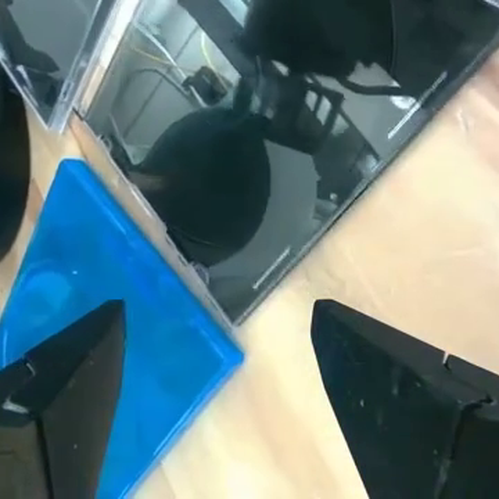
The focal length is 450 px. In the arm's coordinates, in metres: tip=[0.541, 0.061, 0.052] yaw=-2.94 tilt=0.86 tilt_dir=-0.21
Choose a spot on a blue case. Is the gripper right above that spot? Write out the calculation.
Blue case: pixel (92, 264)
Spot straight below the gripper: (344, 301)
Error right in the picture ≈ -0.130 m
Error up in the picture ≈ 0.004 m
Picture right, in the arm's axes = (cos(yaw), sin(yaw)) = (cos(-2.94), sin(-2.94)) = (-0.980, -0.200)
Picture up, in the arm's axes = (-sin(yaw), cos(yaw)) = (0.200, -0.980)
Move = error right · picture right + error up · picture up = -0.130 · (-0.980, -0.200) + 0.004 · (0.200, -0.980) = (0.128, 0.022) m
Target = tip + move = (0.541, 0.061) + (0.128, 0.022) = (0.669, 0.083) m
Length of the move = √(0.128² + 0.022²) = 0.130 m
Lined up (within 0.02 m)? 0.130 ≥ 0.02, so no
